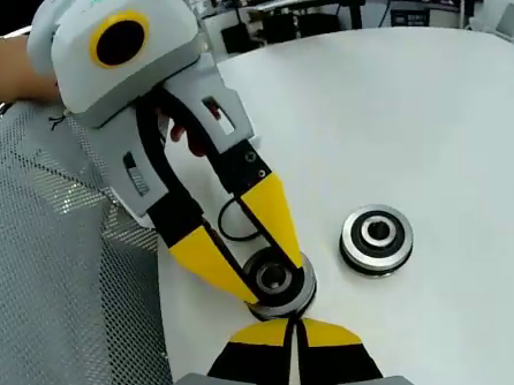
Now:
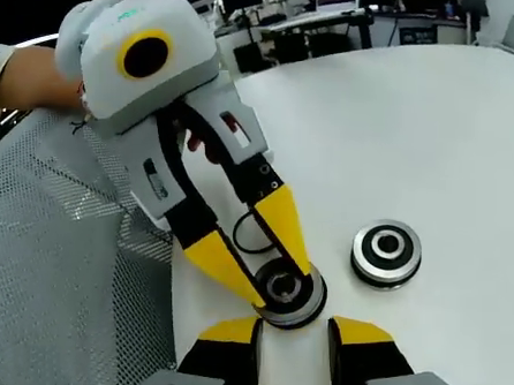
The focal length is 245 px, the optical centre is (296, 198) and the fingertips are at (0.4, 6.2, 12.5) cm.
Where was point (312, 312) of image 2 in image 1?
[303, 304]
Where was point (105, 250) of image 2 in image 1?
[92, 243]
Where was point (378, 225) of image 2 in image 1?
[368, 210]
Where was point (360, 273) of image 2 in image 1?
[349, 261]
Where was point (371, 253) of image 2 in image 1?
[361, 240]
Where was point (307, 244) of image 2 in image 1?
[298, 237]
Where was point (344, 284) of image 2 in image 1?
[333, 271]
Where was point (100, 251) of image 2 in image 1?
[87, 245]
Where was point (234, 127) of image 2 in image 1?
[217, 113]
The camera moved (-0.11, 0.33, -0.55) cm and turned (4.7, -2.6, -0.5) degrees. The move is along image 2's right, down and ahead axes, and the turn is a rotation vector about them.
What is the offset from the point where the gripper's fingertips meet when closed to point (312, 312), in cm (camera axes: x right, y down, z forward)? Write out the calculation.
In image 1: (303, 304)
Lens distortion: too large to triangulate
Depth by eye ≈ 11.9 cm
Right of the camera ≈ 0.8 cm
Down from the camera ≈ 6.0 cm
Offset = (right, down, depth) − fingertips = (0.8, 6.0, 11.9) − (0.4, 6.2, 12.5) = (0.4, -0.2, -0.6) cm
Between the fingers? yes
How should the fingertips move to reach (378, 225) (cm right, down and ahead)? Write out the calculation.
In image 1: (368, 210)
Lens distortion: small
Corrected for the turn = (368, 210) rotated by (-4.7, 2.6, 0.5) degrees = (381, 231)
Parallax in y = 231 − 225 = 6 px, too small to triangulate
Depth by eye ≈ 14.5 cm
Right of the camera ≈ 5.1 cm
Down from the camera ≈ 1.7 cm
Offset = (right, down, depth) − fingertips = (5.1, 1.7, 14.5) − (0.4, 6.2, 12.5) = (4.7, -4.5, 2.0) cm
Between the fingers? no
